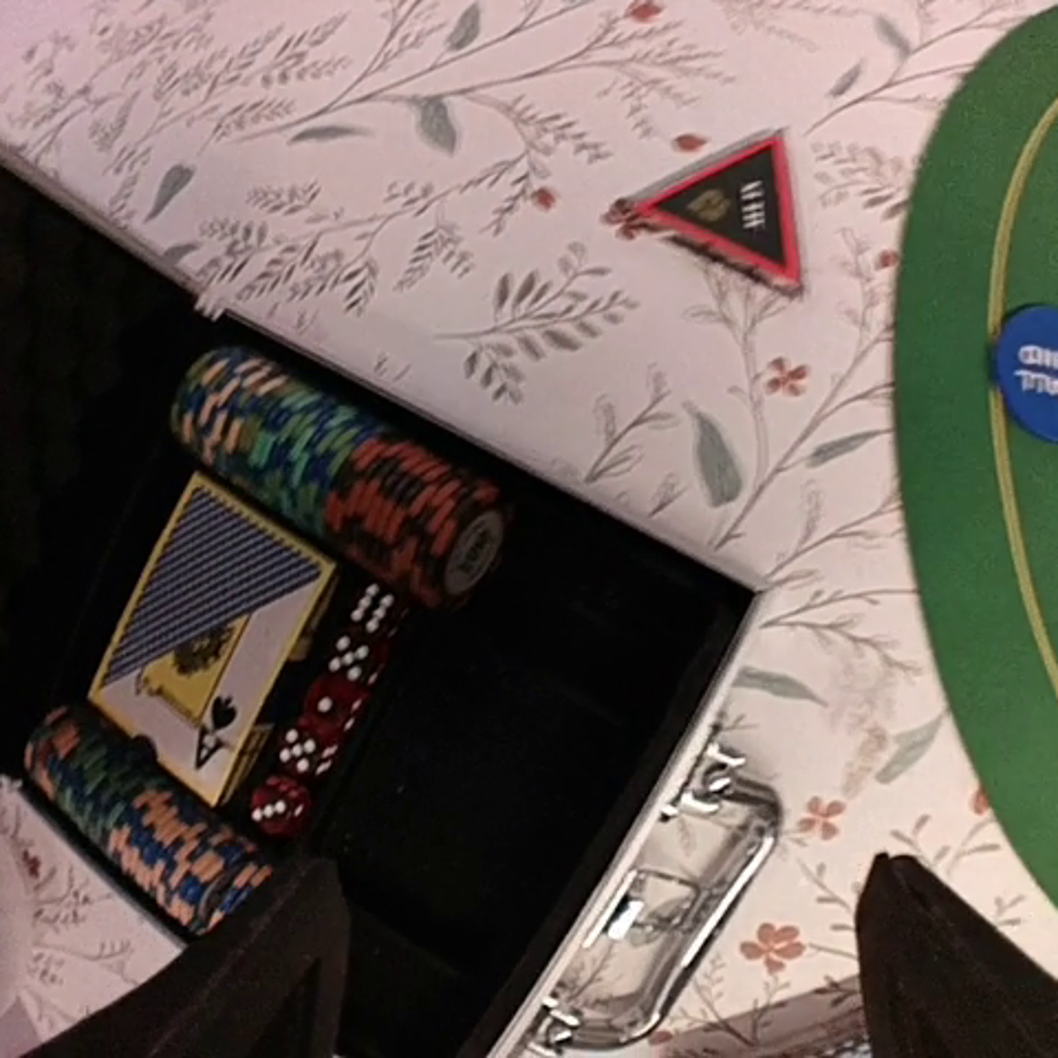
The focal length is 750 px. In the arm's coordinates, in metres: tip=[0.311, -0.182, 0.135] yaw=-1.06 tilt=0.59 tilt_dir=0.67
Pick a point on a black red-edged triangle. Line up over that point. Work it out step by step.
Black red-edged triangle: at (726, 208)
Going straight down, the gripper lands at: (643, 768)
Offset right in the image: about 0.029 m
Offset up in the image: about 0.174 m
Image right, in the arm's axes = (cos(yaw), sin(yaw)) = (cos(-1.06), sin(-1.06)) = (0.489, -0.872)
Image up, in the arm's axes = (-sin(yaw), cos(yaw)) = (0.872, 0.489)
Move = offset right * image right + offset up * image up = 0.029 * (0.489, -0.872) + 0.174 * (0.872, 0.489) = (0.166, 0.060) m
Goal = tip + move = (0.311, -0.182) + (0.166, 0.060) = (0.477, -0.122) m
Length of the move = sqrt(0.166^2 + 0.060^2) = 0.177 m
Lined up before the move (within 0.02 m)? 0.177 >= 0.02, so no
